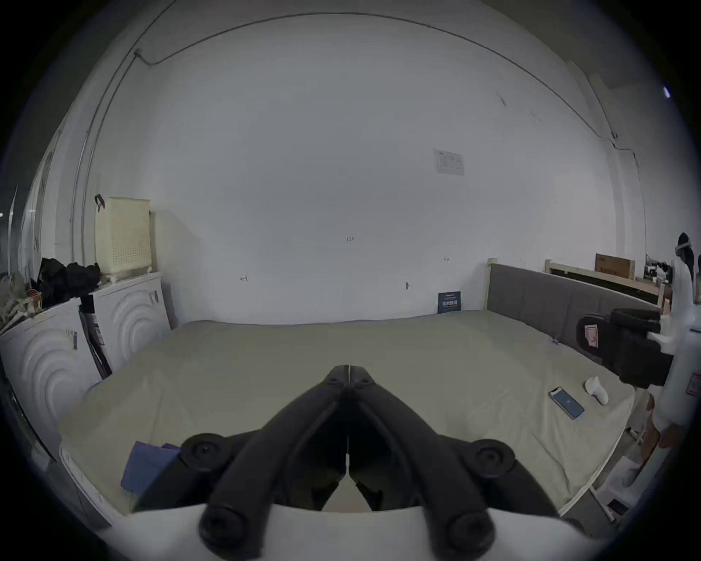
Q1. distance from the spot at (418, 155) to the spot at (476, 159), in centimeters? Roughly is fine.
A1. 47

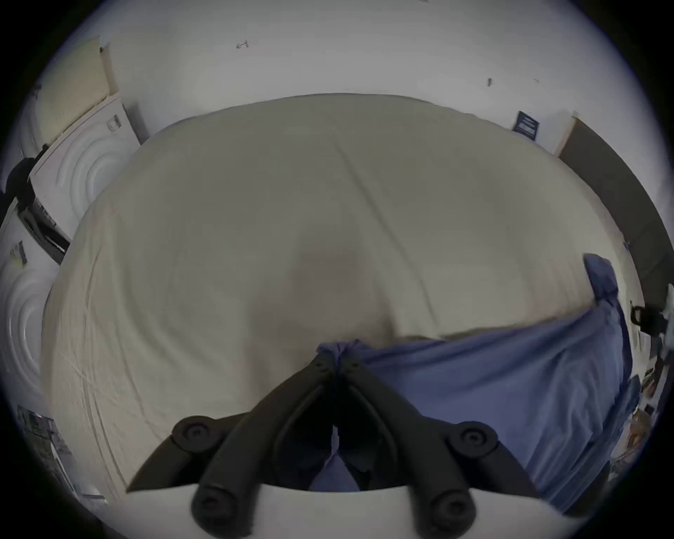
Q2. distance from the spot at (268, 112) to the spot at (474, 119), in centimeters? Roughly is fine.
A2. 70

